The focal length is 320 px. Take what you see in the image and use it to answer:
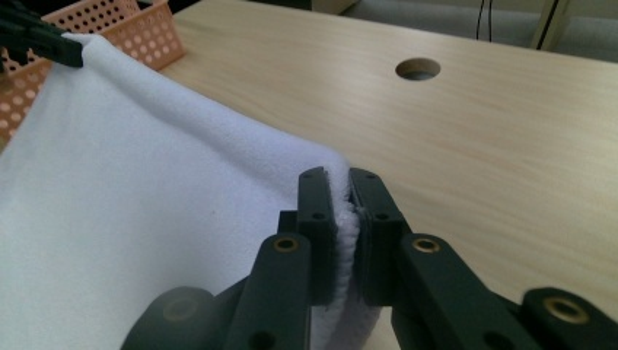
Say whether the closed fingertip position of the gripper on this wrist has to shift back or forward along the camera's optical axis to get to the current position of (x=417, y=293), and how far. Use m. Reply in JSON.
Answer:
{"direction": "back", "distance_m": 0.053}

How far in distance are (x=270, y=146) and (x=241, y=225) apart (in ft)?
0.14

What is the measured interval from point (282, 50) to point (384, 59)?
0.15m

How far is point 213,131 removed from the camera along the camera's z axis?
177 mm

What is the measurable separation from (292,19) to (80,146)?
39.4cm

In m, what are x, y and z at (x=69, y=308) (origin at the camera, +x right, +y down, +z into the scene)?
(-0.151, 0.085, 0.199)

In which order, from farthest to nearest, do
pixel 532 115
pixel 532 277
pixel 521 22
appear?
pixel 521 22, pixel 532 115, pixel 532 277

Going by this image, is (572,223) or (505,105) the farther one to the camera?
(505,105)

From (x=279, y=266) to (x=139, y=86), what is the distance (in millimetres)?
231

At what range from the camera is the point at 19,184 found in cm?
27.2

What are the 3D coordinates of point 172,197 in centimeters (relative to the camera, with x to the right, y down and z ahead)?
(-8.1, 1.4, 18.9)

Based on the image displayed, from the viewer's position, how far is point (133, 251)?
0.19m

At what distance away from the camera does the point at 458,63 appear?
1.167 ft

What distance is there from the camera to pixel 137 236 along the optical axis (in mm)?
196

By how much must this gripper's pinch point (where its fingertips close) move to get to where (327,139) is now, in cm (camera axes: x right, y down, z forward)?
(1.0, -4.1, 19.9)

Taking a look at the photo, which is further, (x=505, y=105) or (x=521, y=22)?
(x=521, y=22)

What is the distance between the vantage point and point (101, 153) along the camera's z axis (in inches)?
9.39

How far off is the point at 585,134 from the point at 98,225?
1.243ft

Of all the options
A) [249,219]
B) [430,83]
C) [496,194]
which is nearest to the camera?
[249,219]

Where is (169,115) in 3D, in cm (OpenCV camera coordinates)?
(-9.2, -3.9, 21.0)

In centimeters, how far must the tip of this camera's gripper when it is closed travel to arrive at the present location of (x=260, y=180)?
5.6

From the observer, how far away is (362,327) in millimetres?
90

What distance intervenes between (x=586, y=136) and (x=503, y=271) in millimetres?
150

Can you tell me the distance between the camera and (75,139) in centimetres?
25.9

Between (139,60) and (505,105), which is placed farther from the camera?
(139,60)

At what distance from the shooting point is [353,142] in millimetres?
303

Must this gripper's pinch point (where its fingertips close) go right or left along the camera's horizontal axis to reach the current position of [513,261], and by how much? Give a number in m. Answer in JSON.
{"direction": "right", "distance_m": 0.122}
